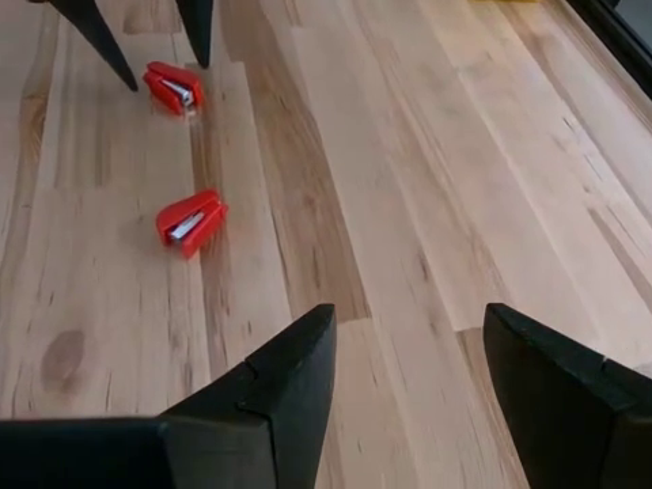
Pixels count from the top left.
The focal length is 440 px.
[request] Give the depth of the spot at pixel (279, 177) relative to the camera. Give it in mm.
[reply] 295 millimetres
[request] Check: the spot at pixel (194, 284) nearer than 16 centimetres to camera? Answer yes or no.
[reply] no
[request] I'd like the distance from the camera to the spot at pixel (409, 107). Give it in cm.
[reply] 34 centimetres
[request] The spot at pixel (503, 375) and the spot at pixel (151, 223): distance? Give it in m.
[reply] 0.23 metres
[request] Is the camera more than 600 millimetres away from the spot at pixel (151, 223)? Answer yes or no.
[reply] no
